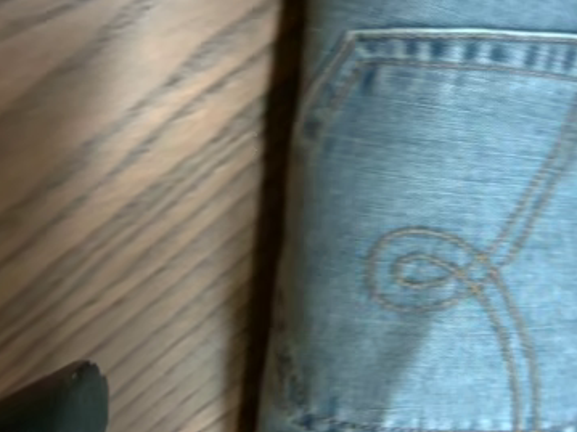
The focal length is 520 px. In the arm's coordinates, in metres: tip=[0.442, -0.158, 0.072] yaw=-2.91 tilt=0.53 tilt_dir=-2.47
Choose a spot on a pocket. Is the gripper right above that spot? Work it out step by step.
Pocket: at (471, 230)
Where the gripper would land: (233, 260)
Offset right in the image ≈ 0.051 m
Offset up in the image ≈ 0.017 m
Image right, in the arm's axes = (cos(yaw), sin(yaw)) = (cos(-2.91), sin(-2.91)) = (-0.973, -0.230)
Image up, in the arm's axes = (-sin(yaw), cos(yaw)) = (0.230, -0.973)
Move = offset right × image right + offset up × image up = 0.051 × (-0.973, -0.230) + 0.017 × (0.230, -0.973) = (-0.046, -0.028) m
Goal = tip + move = (0.442, -0.158) + (-0.046, -0.028) = (0.396, -0.186) m
Length of the move = √((-0.046)² + (-0.028)²) = 0.054 m
Lined up (within 0.02 m)? 0.054 ≥ 0.02, so no
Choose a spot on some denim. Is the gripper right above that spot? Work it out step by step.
Denim: at (564, 114)
Where the gripper would land: (233, 260)
Offset right in the image ≈ 0.079 m
Offset up in the image ≈ 0.046 m
Image right, in the arm's axes = (cos(yaw), sin(yaw)) = (cos(-2.91), sin(-2.91)) = (-0.973, -0.230)
Image up, in the arm's axes = (-sin(yaw), cos(yaw)) = (0.230, -0.973)
Move = offset right × image right + offset up × image up = 0.079 × (-0.973, -0.230) + 0.046 × (0.230, -0.973) = (-0.066, -0.063) m
Goal = tip + move = (0.442, -0.158) + (-0.066, -0.063) = (0.376, -0.221) m
Length of the move = √((-0.066)² + (-0.063)²) = 0.091 m
Lined up (within 0.02 m)? 0.091 ≥ 0.02, so no
